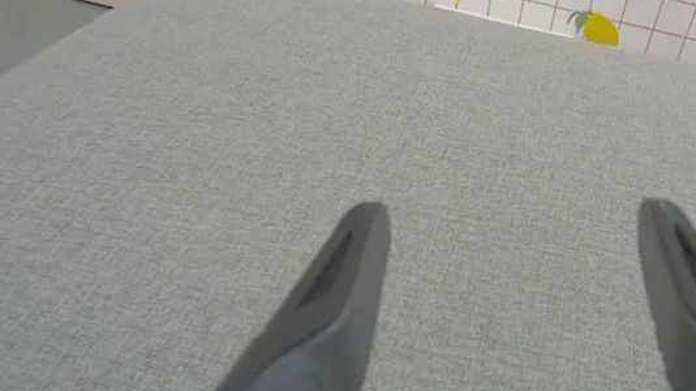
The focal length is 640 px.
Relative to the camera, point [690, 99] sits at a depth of 349 mm.
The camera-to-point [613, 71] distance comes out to 376 mm.
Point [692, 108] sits 337 mm from the camera.
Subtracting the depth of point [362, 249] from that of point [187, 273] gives 150 mm.
